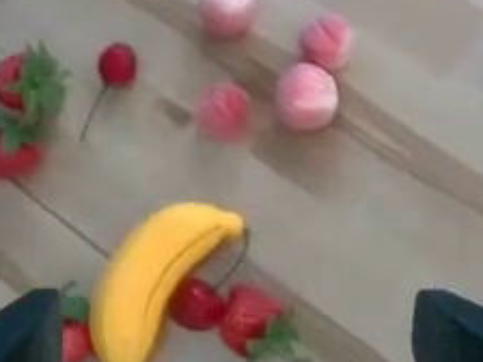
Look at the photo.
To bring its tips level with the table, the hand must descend 24.2 centimetres.
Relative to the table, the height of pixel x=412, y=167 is 0.0 centimetres.
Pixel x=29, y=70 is 2.6 centimetres above the table.
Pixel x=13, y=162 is 1.9 centimetres above the table.
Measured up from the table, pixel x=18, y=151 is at 2.1 centimetres.
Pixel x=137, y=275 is 3.2 centimetres above the table.
